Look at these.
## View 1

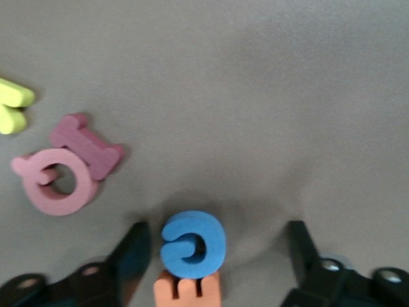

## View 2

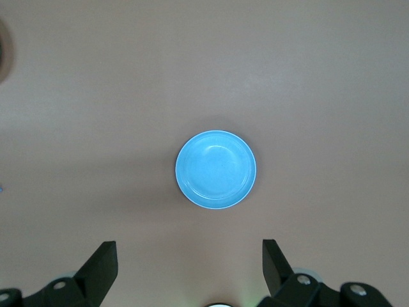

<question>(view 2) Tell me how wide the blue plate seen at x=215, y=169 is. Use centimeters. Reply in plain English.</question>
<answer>19.9 cm wide.</answer>
